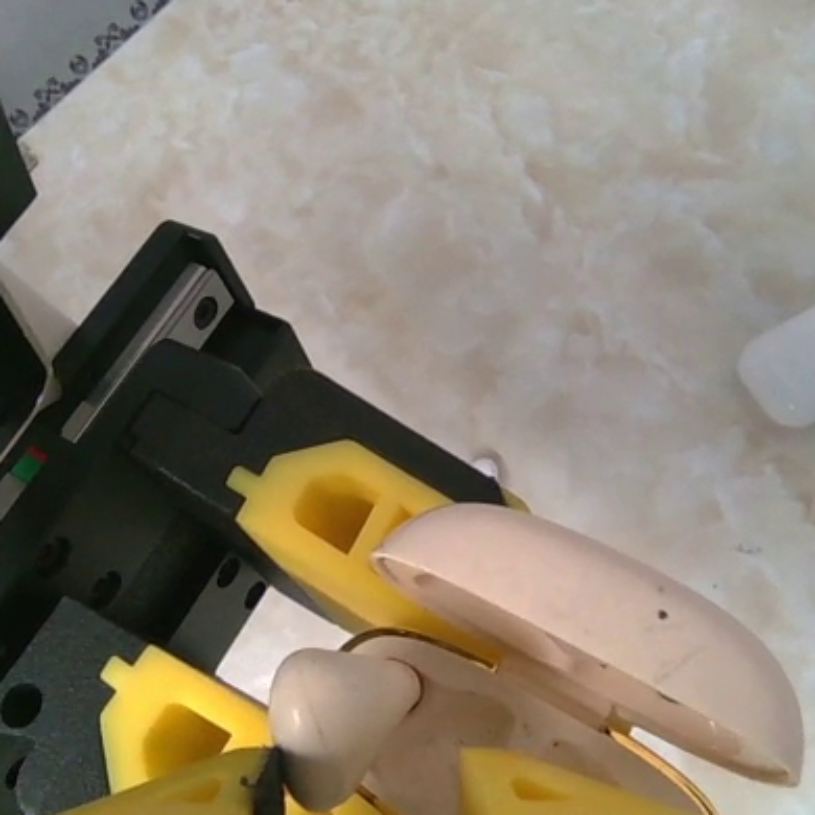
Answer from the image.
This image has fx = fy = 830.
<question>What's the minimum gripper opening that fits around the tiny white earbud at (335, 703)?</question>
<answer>1.5 centimeters</answer>
